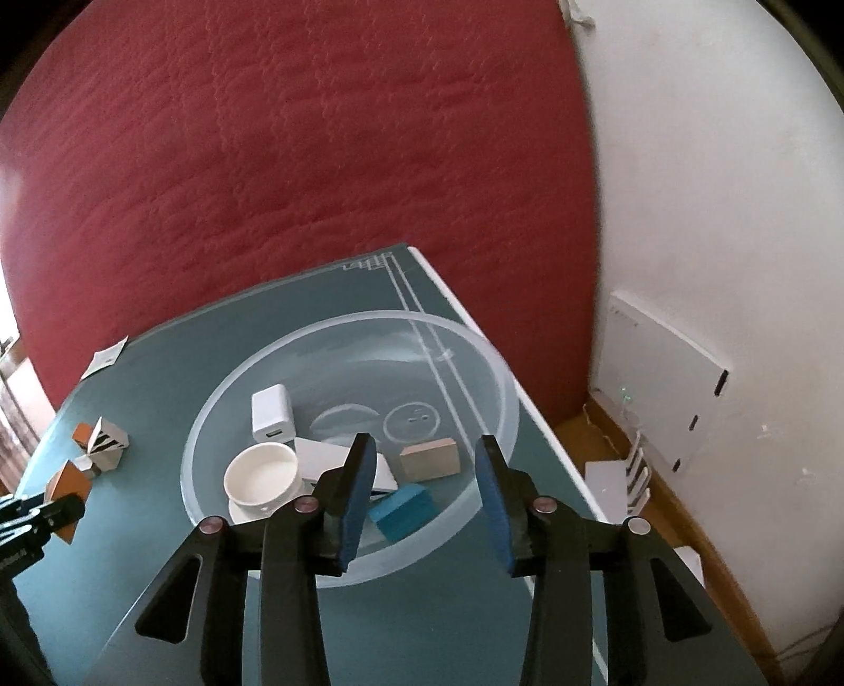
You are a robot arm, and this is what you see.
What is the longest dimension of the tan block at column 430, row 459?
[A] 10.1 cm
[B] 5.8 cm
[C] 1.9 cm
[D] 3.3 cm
[D]
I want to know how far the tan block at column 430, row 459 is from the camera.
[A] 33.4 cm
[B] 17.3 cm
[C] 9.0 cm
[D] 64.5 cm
[B]
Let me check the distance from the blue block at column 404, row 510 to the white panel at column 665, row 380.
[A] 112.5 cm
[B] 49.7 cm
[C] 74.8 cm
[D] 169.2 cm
[C]
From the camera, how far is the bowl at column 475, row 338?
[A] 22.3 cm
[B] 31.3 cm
[A]
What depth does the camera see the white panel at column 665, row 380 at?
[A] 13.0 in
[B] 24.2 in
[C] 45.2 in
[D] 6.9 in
[B]
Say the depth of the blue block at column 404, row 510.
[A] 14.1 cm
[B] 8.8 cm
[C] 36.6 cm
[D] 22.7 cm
[A]
